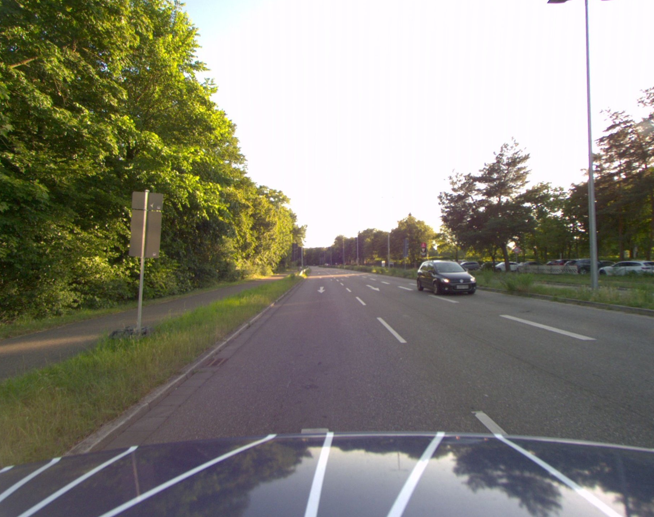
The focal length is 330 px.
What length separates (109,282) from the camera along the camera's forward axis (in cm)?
1167

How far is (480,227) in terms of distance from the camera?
39658 mm

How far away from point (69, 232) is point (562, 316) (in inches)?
574

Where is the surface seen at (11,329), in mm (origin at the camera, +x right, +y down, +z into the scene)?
(-7650, 1736, 7979)

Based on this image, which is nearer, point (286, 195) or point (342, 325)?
point (342, 325)

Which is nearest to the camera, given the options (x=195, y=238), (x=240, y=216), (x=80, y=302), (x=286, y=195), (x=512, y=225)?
(x=80, y=302)

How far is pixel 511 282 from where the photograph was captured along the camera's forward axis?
1369 cm

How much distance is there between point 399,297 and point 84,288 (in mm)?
12683

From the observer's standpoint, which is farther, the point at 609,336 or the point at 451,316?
the point at 451,316

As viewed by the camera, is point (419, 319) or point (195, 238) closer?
point (419, 319)

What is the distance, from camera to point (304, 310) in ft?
39.6

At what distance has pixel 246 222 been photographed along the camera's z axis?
94.9 ft

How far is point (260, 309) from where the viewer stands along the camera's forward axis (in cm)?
1150

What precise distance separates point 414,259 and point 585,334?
71.3 metres

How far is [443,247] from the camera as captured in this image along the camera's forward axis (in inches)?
2143

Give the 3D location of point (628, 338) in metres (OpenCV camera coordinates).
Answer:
(6.02, 1.59, 6.40)

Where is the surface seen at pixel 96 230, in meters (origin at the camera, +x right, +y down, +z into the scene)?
(-8.09, -0.96, 11.61)

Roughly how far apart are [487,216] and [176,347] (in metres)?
44.7

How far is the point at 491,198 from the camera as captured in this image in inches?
1479

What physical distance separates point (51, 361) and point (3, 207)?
493 cm

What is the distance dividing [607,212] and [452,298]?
39091mm

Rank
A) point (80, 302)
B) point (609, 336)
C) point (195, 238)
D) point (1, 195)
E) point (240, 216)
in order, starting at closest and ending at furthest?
point (609, 336)
point (1, 195)
point (80, 302)
point (195, 238)
point (240, 216)

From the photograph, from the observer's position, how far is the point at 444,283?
14615 millimetres
